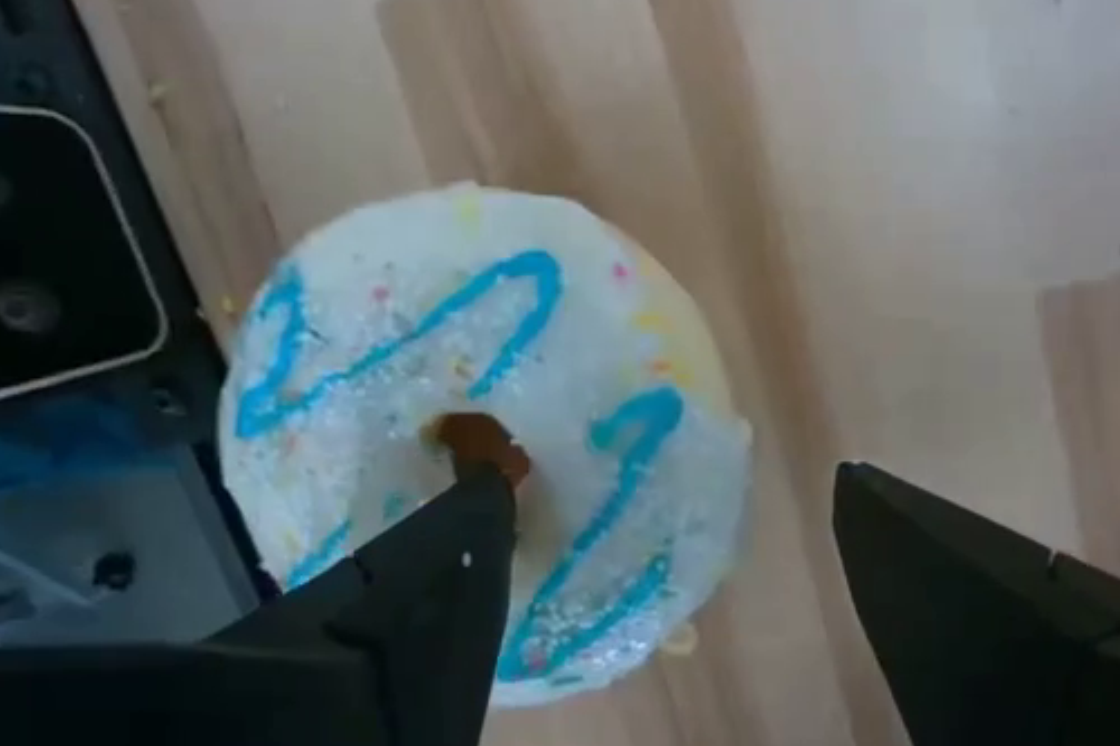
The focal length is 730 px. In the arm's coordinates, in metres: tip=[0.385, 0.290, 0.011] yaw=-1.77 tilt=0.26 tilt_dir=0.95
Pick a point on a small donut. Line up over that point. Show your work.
Small donut: at (467, 301)
Going straight down, the gripper lands at: (678, 488)
Offset right in the picture ≈ -0.026 m
Offset up in the picture ≈ 0.029 m
Picture right, in the arm's axes = (cos(yaw), sin(yaw)) = (cos(-1.77), sin(-1.77)) = (-0.198, -0.980)
Picture up, in the arm's axes = (-sin(yaw), cos(yaw)) = (0.980, -0.198)
Move = offset right · picture right + offset up · picture up = -0.026 · (-0.198, -0.980) + 0.029 · (0.980, -0.198) = (0.034, 0.020) m
Target = tip + move = (0.385, 0.290) + (0.034, 0.020) = (0.419, 0.310) m
Distance to move = √(0.034² + 0.020²) = 0.039 m
Lined up already (within 0.02 m)? 0.039 ≥ 0.02, so no
